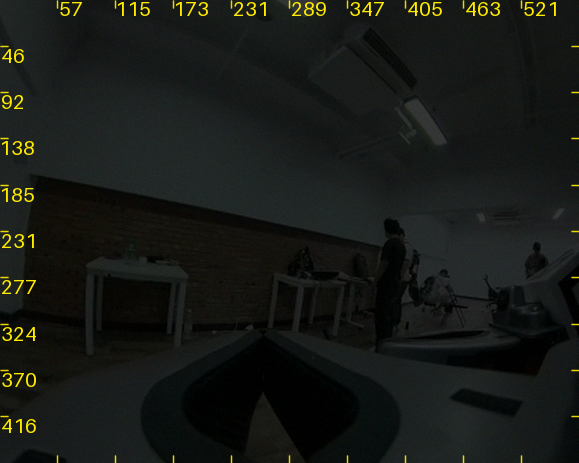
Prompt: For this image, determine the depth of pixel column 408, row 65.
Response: Approx. 211 cm

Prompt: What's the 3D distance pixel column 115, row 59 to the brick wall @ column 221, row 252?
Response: Approx. 256 cm

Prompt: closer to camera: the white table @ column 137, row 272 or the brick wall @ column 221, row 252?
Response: The white table

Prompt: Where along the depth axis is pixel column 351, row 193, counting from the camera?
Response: Approx. 372 cm

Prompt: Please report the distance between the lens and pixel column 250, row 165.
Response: Approx. 249 cm

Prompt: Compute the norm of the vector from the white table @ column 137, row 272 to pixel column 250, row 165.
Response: Approx. 175 cm

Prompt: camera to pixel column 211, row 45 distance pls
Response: Approx. 176 cm

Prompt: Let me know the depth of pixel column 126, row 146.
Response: Approx. 164 cm

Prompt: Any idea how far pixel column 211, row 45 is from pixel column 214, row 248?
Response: Approx. 231 cm

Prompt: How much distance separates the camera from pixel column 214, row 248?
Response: Approx. 233 cm

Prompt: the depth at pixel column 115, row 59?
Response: Approx. 145 cm

